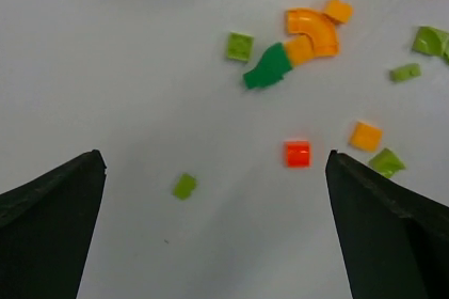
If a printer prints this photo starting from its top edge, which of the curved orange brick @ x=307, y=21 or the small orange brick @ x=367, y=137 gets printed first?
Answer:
The curved orange brick.
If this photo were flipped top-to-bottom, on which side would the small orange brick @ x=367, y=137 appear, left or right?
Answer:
Right.
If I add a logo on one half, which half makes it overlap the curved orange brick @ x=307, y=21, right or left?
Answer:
Right.
